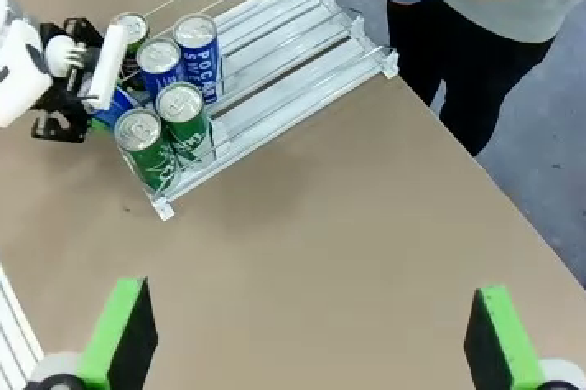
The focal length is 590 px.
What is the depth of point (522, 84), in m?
1.86
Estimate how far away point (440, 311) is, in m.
0.67
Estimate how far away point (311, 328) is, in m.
0.67
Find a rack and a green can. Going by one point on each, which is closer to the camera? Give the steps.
Rack: pixel (295, 51), depth ≈ 83.2 cm
Green can: pixel (142, 142), depth ≈ 61.9 cm
Depths: 61.9 < 83.2
Closer to the camera: green can
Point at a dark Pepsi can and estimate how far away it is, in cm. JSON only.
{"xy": [196, 30], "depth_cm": 68.2}
